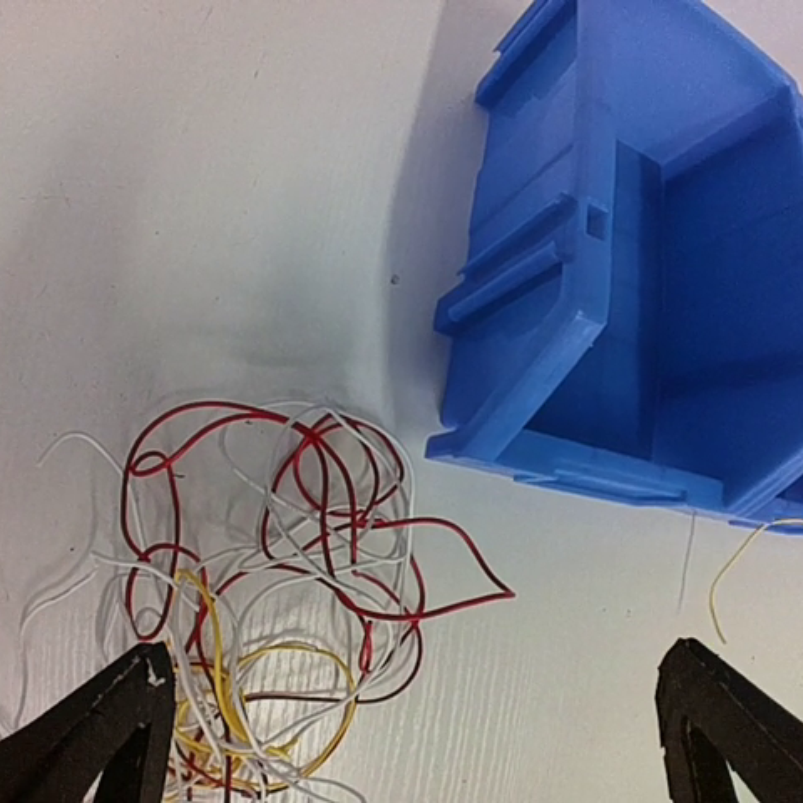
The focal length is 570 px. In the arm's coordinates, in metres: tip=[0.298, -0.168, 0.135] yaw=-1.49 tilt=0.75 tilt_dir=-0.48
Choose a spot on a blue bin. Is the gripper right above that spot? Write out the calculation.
Blue bin: pixel (688, 318)
Going straight down, the gripper lands at: (266, 580)
Error right in the picture: about 0.214 m
Error up in the picture: about 0.127 m
Picture right, in the arm's axes = (cos(yaw), sin(yaw)) = (cos(-1.49), sin(-1.49)) = (0.081, -0.997)
Picture up, in the arm's axes = (-sin(yaw), cos(yaw)) = (0.997, 0.081)
Move = error right * picture right + error up * picture up = 0.214 * (0.081, -0.997) + 0.127 * (0.997, 0.081) = (0.144, -0.203) m
New position = tip + move = (0.298, -0.168) + (0.144, -0.203) = (0.442, -0.371) m
Length of the move = sqrt(0.144^2 + (-0.203)^2) = 0.249 m
Lined up (within 0.02 m)? 0.249 >= 0.02, so no
